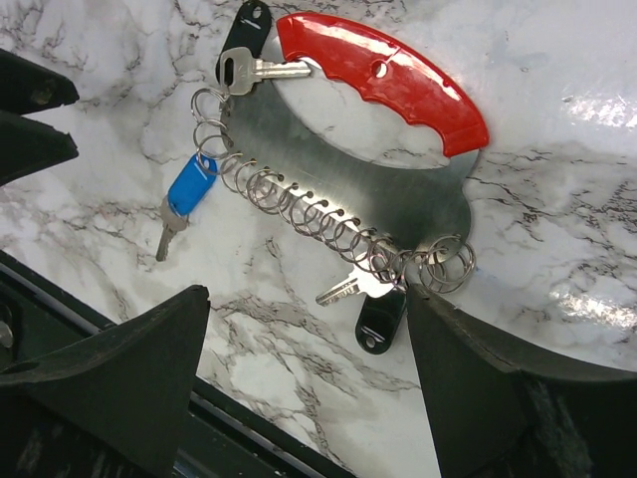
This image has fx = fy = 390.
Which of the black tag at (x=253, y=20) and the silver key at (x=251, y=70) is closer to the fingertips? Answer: the silver key
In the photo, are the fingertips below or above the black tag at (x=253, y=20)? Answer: below
